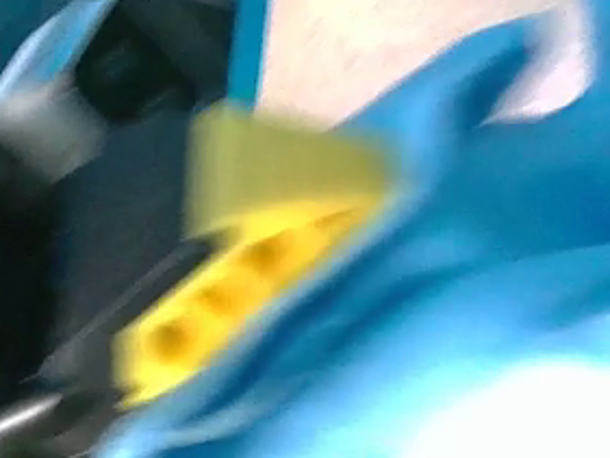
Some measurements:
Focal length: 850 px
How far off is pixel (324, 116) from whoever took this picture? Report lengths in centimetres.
66
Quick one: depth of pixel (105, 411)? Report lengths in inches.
7
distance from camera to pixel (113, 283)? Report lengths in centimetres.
16
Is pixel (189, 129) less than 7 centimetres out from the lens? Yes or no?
no
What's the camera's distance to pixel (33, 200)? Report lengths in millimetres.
197
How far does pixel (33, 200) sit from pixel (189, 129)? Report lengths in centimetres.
5
